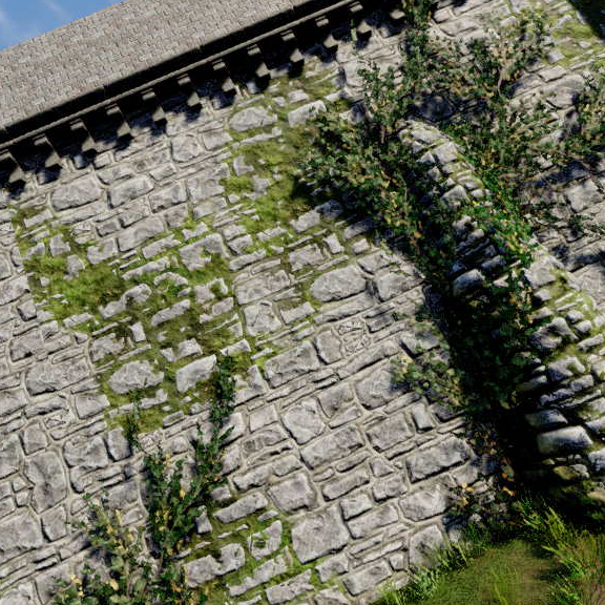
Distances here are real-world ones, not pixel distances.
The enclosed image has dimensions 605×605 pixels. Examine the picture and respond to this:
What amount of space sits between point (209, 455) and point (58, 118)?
9.22 metres

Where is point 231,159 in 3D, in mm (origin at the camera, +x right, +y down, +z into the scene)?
(-1825, -3687, 8546)

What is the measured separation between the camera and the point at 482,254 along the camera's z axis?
7.05 meters

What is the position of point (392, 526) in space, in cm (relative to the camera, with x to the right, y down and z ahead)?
(178, 445, 678)

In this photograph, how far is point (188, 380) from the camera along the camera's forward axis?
7.49 meters

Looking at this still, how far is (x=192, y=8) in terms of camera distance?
894 centimetres

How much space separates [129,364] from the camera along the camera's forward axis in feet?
25.0

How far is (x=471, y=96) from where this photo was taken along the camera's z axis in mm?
8174

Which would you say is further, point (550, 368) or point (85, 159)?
point (85, 159)

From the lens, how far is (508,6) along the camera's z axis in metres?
9.13

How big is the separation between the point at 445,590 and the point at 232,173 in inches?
379

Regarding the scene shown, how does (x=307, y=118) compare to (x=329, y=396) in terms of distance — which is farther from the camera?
(x=307, y=118)

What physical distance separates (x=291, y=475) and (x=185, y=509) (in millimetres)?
2301

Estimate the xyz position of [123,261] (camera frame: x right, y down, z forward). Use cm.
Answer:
(-437, -102, 812)

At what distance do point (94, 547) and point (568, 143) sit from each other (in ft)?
44.5

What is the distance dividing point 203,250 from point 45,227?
4.16 meters

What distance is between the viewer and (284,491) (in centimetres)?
698

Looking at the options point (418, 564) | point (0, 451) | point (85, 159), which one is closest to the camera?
point (418, 564)

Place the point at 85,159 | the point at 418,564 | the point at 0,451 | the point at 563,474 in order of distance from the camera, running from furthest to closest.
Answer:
the point at 85,159 > the point at 0,451 > the point at 418,564 > the point at 563,474

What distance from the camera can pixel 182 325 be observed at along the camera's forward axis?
7.75 metres

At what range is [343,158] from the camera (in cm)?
800

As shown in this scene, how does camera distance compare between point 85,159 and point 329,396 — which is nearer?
point 329,396

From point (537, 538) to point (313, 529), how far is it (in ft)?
12.9
